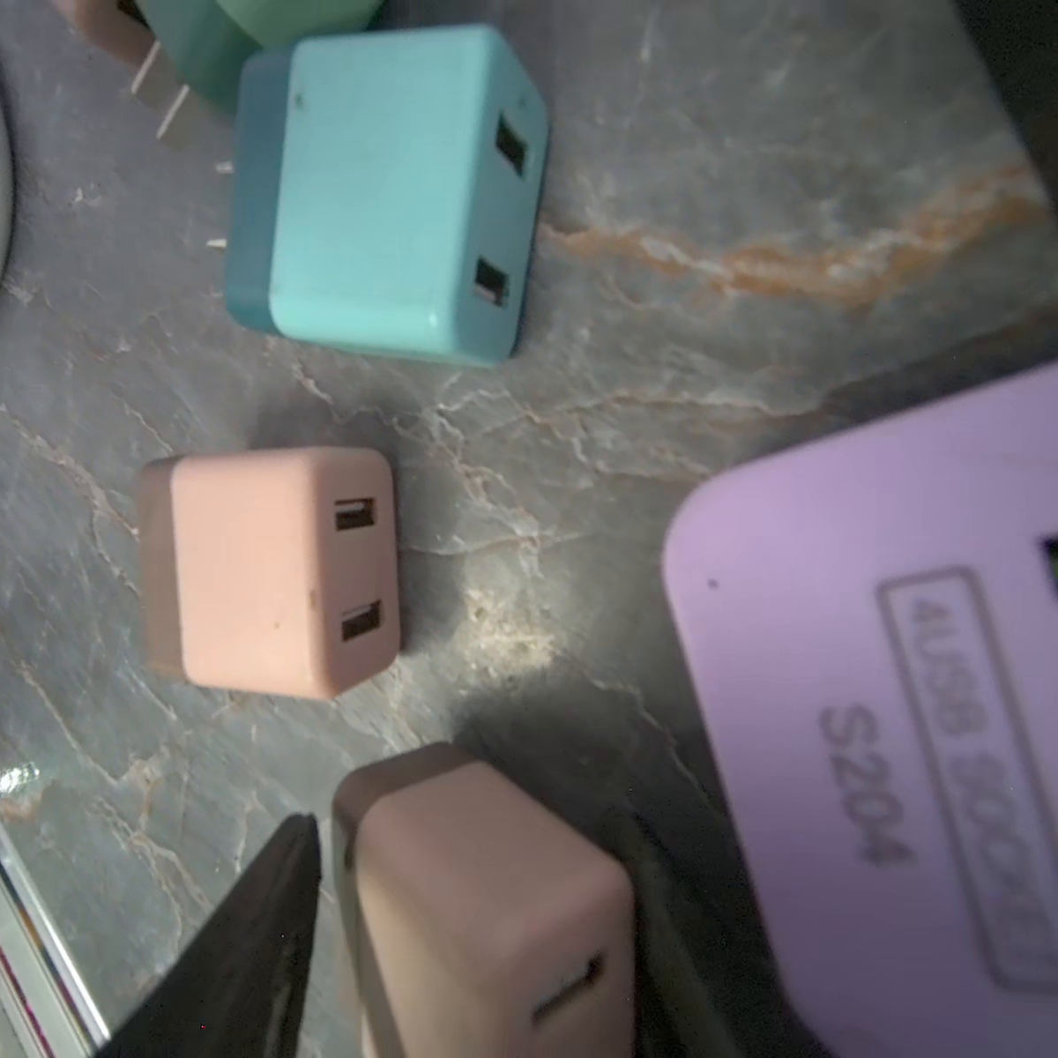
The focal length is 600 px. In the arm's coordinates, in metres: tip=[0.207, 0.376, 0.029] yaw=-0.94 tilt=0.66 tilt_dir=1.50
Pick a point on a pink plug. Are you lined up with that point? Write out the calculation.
Pink plug: at (486, 906)
Going straight down, the gripper lands at: (453, 849)
Offset right in the picture ≈ 0.016 m
Offset up in the picture ≈ 0.010 m (measured in the arm's xy plane; from this camera angle, the point appears below the landing spot)
Picture right, in the arm's axes = (cos(yaw), sin(yaw)) = (cos(-0.94), sin(-0.94)) = (0.590, -0.808)
Picture up, in the arm's axes = (-sin(yaw), cos(yaw)) = (0.808, 0.590)
Move = offset right × picture right + offset up × picture up = 0.016 × (0.590, -0.808) + 0.010 × (0.808, 0.590) = (0.018, -0.007) m
Target = tip + move = (0.207, 0.376) + (0.018, -0.007) = (0.225, 0.369) m
Length of the move = √(0.018² + (-0.007)²) = 0.019 m
Lined up (within 0.02 m)? 0.019 < 0.02, so yes
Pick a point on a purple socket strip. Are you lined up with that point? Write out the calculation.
Purple socket strip: at (979, 642)
Going straight down, the gripper lands at: (453, 849)
Offset right in the picture ≈ 0.059 m
Offset up in the picture ≈ 0.042 m
Picture right, in the arm's axes = (cos(yaw), sin(yaw)) = (cos(-0.94), sin(-0.94)) = (0.590, -0.808)
Picture up, in the arm's axes = (-sin(yaw), cos(yaw)) = (0.808, 0.590)
Move = offset right × picture right + offset up × picture up = 0.059 × (0.590, -0.808) + 0.042 × (0.808, 0.590) = (0.069, -0.023) m
Target = tip + move = (0.207, 0.376) + (0.069, -0.023) = (0.276, 0.353) m
Length of the move = √(0.069² + (-0.023)²) = 0.073 m
Lined up (within 0.02 m)? 0.073 ≥ 0.02, so no
